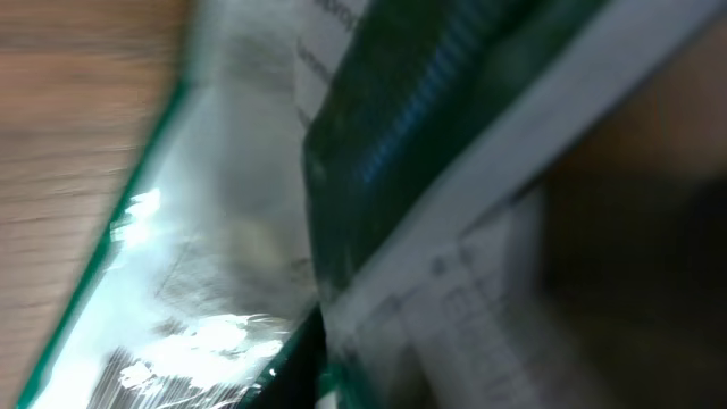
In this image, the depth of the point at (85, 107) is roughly 86 mm.
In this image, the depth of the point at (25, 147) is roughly 87 mm.
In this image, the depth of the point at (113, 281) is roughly 101 mm.
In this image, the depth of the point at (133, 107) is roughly 89 mm.
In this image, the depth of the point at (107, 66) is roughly 85 mm.
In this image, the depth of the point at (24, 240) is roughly 93 mm.
